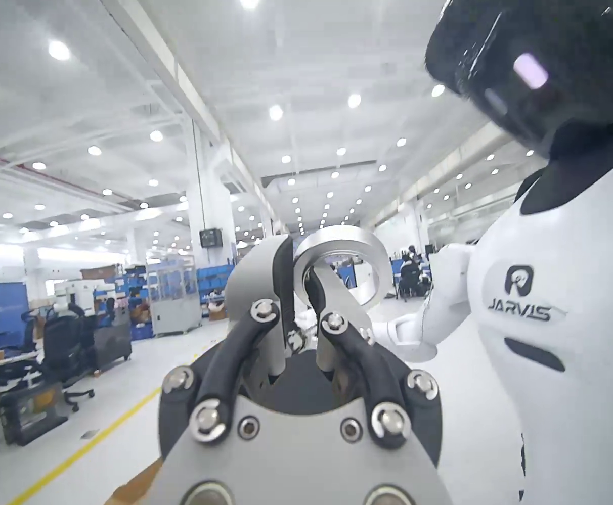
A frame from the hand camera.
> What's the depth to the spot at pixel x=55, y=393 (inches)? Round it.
About 85 in from the camera.
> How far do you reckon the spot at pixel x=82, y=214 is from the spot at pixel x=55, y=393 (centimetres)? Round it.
Estimated: 743 cm.
